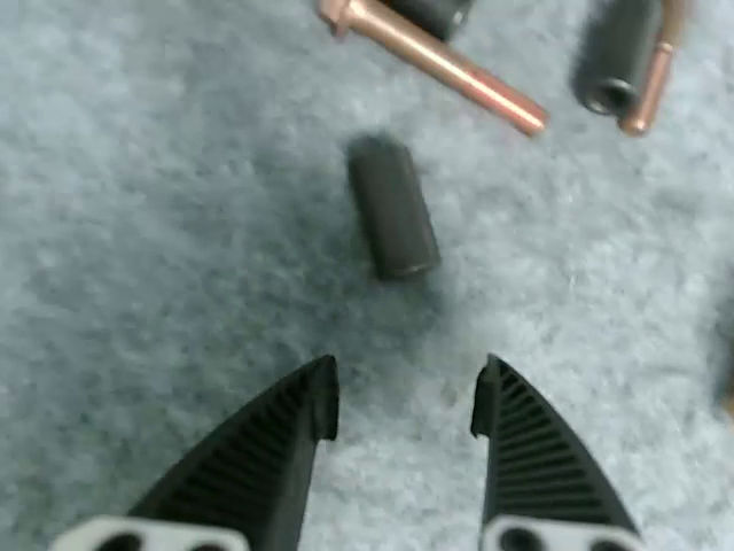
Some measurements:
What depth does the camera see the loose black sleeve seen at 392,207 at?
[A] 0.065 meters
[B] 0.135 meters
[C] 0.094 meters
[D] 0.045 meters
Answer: B
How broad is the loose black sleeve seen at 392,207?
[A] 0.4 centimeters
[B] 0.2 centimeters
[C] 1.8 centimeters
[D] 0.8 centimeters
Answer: C
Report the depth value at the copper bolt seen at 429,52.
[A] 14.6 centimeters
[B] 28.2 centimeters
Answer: A
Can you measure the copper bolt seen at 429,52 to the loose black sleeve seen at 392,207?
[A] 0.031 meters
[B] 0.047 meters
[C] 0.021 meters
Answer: B
